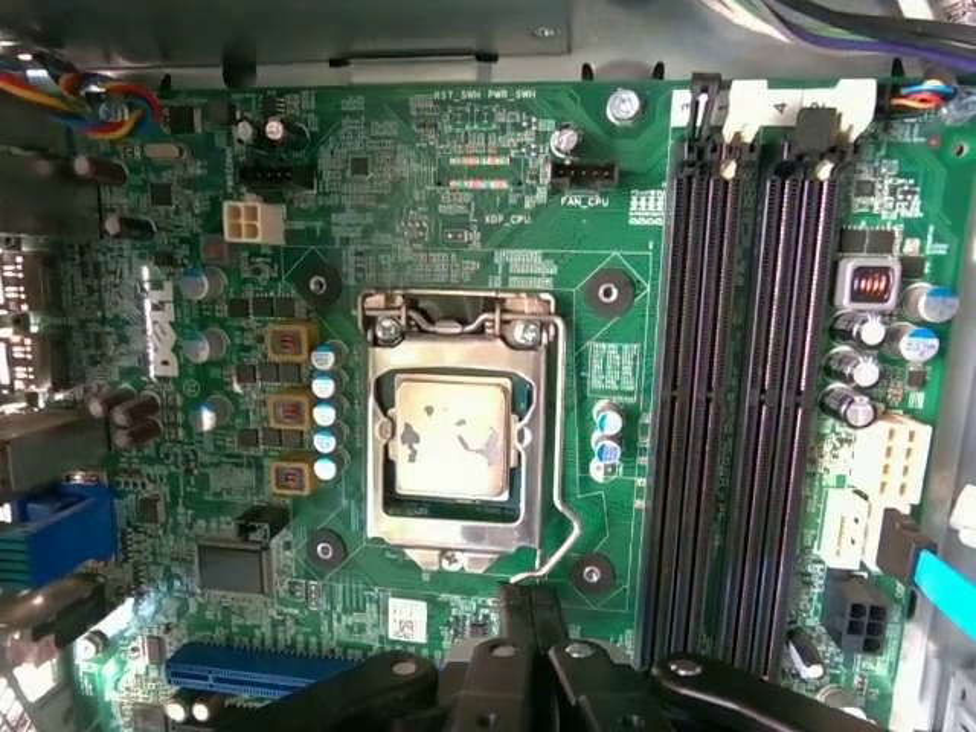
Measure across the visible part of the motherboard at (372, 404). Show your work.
Physical size ~ 23.5 cm
Edge pixels: (31, 408), (939, 398)
Size in the image = sqrt((939 - 31)**2 + (408 - 398)**2) = 908 px
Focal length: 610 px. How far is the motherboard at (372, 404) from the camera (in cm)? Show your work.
Distance = focal length * physical size / size in the image = 610 * 23.5 / 908 = 15.8 cm
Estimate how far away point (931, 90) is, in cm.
11.8
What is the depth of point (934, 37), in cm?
12.0
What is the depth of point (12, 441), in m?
0.141
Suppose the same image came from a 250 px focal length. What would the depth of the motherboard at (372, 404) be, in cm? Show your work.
Distance = focal length * physical size / size in the image = 250 * 23.5 / 908 = 6.5 cm
